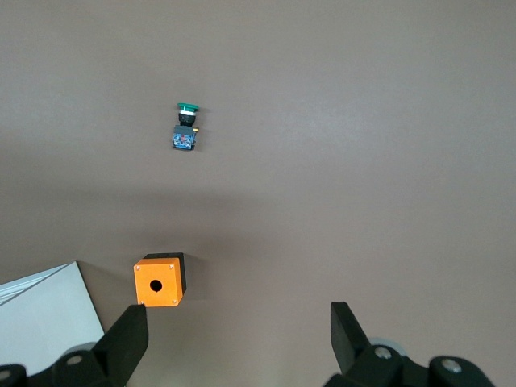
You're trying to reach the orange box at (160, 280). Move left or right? left
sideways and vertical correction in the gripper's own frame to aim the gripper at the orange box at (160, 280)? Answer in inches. left: 6.3 in, down: 5.2 in
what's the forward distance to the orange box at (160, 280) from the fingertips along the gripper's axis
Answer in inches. 14.3 in
